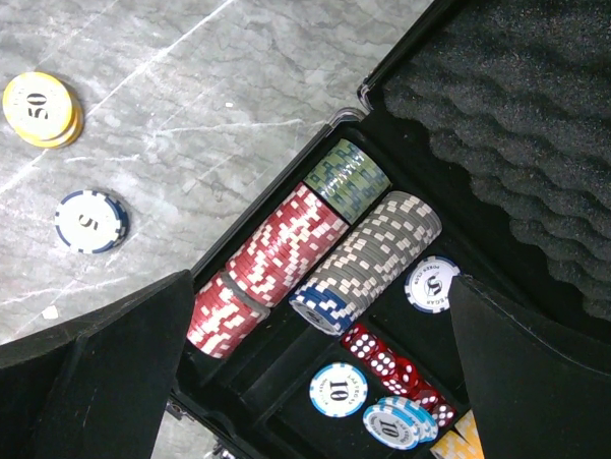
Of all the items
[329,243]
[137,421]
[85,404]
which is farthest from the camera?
[329,243]

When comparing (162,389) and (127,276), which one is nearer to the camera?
(162,389)

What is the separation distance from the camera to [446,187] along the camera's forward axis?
25.3 cm

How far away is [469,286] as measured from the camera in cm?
12.5

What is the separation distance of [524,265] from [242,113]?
20.0 centimetres

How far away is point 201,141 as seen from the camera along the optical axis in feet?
0.947

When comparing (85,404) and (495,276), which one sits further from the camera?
(495,276)

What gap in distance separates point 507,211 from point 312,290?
0.122 metres

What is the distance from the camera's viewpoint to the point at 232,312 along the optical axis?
256 mm

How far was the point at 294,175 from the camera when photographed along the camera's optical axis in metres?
0.265

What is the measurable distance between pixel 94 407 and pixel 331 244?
183mm

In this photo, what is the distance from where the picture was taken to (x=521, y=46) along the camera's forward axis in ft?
0.504

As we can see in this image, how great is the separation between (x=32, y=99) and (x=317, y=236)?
191 mm

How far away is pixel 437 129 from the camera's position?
23.6cm

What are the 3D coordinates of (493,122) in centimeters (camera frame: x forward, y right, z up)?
(20.4, 9.0, 5.1)

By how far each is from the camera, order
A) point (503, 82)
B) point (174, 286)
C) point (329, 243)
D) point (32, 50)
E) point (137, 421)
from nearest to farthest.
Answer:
1. point (137, 421)
2. point (174, 286)
3. point (503, 82)
4. point (329, 243)
5. point (32, 50)

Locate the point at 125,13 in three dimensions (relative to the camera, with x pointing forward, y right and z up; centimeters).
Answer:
(27.6, -11.0, 13.2)

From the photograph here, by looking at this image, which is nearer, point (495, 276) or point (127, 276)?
point (495, 276)

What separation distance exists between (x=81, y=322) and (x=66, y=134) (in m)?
0.216

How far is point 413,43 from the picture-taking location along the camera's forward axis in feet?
0.594

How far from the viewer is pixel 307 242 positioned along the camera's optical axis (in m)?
0.251

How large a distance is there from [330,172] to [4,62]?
0.212 m

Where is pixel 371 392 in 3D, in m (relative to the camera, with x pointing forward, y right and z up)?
(0.306, 0.047, -0.114)
